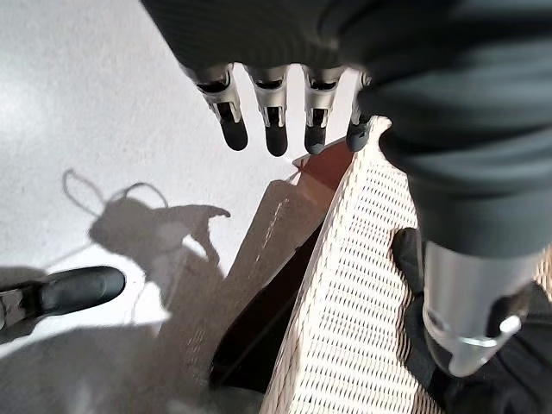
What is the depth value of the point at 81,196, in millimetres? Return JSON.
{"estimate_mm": 502}
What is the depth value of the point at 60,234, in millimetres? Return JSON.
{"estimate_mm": 483}
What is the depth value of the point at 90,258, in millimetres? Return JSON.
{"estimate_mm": 497}
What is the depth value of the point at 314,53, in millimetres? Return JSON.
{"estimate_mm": 71}
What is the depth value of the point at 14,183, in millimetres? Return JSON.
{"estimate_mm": 464}
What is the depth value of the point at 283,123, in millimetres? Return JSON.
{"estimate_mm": 178}
